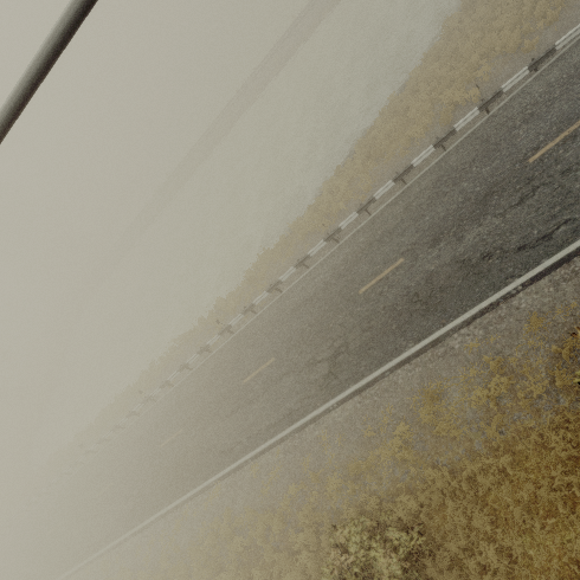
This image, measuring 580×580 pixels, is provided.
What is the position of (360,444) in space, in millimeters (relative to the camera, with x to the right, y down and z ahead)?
(2396, 5223, 12286)

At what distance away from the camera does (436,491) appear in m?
9.46

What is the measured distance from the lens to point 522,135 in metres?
12.9

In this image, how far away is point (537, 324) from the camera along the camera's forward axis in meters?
9.71

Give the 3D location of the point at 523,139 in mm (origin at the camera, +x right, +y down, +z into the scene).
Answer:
(8112, -5194, 12775)

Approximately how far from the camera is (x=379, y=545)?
27.8 feet

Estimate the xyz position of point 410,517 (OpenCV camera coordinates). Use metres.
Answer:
(3.31, 6.28, 9.78)

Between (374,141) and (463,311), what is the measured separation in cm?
1222

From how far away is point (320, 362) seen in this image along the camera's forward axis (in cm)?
1517

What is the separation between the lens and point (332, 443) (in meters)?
13.2

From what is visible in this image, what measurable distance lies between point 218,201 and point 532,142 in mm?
28556

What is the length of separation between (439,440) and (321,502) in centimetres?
478

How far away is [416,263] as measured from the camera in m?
13.8

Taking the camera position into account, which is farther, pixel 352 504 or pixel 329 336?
pixel 329 336

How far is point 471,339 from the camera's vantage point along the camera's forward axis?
436 inches

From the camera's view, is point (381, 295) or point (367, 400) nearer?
point (367, 400)

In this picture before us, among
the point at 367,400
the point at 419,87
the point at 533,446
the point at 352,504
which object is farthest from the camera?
the point at 419,87

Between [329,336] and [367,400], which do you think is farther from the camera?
[329,336]

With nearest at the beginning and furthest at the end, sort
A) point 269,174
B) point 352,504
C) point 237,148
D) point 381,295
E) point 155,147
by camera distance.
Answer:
point 352,504 < point 381,295 < point 269,174 < point 237,148 < point 155,147

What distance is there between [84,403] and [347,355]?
33.6m

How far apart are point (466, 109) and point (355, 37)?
18.1 metres
